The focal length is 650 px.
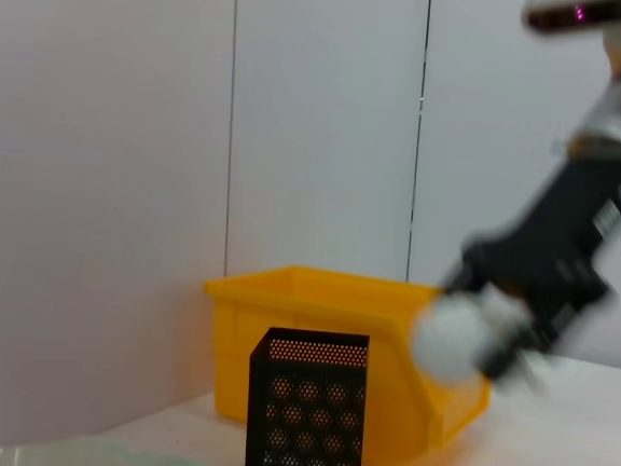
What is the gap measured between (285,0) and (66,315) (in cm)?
38.2

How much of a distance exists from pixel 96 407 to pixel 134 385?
3.9cm

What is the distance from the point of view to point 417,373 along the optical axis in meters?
0.458

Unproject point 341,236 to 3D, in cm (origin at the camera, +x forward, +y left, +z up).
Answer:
(80.5, -3.8, -0.5)

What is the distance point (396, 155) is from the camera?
0.903m

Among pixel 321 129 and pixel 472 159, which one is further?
pixel 472 159

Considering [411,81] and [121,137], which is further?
[411,81]

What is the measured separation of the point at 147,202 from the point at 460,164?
0.509 m

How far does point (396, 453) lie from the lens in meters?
0.475

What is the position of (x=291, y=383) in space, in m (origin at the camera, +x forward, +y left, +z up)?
(0.390, 0.011, -0.090)

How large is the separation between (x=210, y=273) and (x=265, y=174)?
0.402 ft

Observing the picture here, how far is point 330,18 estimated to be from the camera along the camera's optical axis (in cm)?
74.1

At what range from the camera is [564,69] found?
0.836m

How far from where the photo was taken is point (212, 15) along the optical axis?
58.5cm

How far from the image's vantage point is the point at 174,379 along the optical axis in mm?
587

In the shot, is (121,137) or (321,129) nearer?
(121,137)

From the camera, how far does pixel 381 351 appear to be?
1.550 feet
